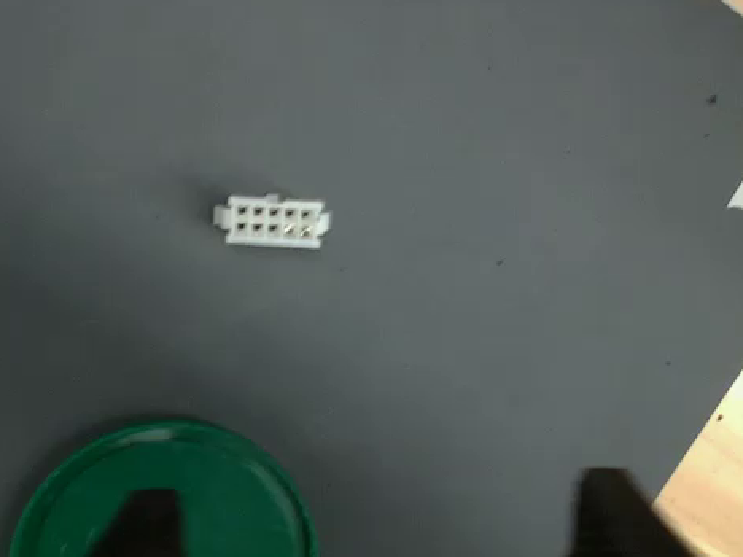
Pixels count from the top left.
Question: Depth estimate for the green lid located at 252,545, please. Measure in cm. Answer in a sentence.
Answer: The green lid located at 252,545 has a depth from the camera of 27.8 cm.

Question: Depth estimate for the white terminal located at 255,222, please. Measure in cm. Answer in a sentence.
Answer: The white terminal located at 255,222 has a depth from the camera of 24.7 cm.

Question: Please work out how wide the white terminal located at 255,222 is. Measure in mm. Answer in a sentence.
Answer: The white terminal located at 255,222 has a width of 13 mm.

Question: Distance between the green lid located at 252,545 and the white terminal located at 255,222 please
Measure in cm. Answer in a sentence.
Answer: Between the green lid located at 252,545 and the white terminal located at 255,222, the distance is 9.6 cm.

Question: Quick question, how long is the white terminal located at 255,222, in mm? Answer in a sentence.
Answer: The real-world length of the white terminal located at 255,222 comes to approximately 31 mm.

